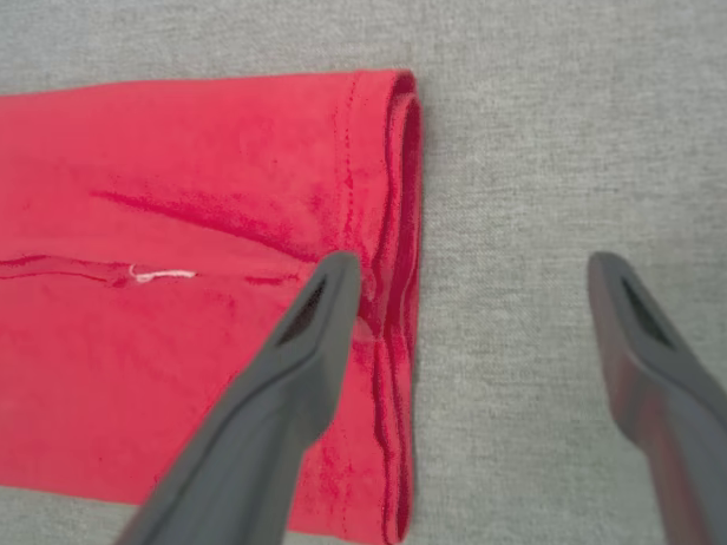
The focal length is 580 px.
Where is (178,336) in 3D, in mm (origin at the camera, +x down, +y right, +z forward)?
(22, -64, 219)

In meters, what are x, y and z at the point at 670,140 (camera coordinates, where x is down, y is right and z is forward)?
(-0.039, 0.090, 0.157)

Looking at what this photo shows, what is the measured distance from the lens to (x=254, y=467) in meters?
0.07

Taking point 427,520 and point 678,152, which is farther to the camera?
point 427,520

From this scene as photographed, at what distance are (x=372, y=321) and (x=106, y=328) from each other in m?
0.11

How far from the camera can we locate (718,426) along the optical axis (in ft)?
0.21

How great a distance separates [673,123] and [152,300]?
186 millimetres

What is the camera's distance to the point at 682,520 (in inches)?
2.50

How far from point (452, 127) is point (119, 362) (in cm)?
14.7

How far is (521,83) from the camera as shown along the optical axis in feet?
0.57

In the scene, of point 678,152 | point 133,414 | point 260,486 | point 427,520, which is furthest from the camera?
point 133,414

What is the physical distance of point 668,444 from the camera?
0.07m

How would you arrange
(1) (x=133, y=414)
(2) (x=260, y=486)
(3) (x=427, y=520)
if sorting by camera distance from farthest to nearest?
(1) (x=133, y=414), (3) (x=427, y=520), (2) (x=260, y=486)

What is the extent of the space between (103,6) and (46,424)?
165 mm

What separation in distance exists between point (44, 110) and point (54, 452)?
0.13m

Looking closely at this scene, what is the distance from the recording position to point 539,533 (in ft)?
0.56

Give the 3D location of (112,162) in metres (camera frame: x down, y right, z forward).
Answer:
(-0.039, -0.086, 0.216)

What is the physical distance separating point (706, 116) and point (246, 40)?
0.16 m

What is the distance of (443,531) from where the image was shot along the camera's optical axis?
184 mm

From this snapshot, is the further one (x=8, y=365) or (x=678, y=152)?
(x=8, y=365)

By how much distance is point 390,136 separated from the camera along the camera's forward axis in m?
0.18

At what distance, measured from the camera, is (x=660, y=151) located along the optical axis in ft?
0.52
